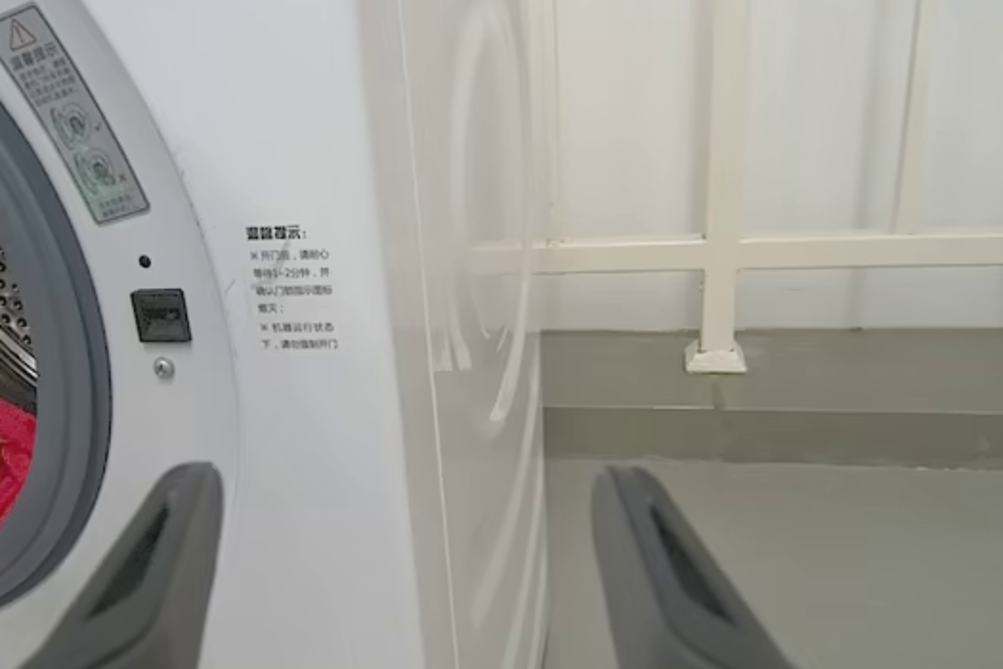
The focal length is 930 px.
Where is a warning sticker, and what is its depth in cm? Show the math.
Position in the image: (42, 69)
Edges: (7, 14), (129, 215)
Apparent size = sqrt((129 - 7)^2 + (215 - 14)^2) = 235 px
Real size ≈ 8.1 cm
Depth = focal length * real size / apparent size = 930 * 8.1 / 235 = 32.1 cm
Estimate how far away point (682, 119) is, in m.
1.045
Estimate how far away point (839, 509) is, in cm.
92.3
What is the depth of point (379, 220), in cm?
30.7
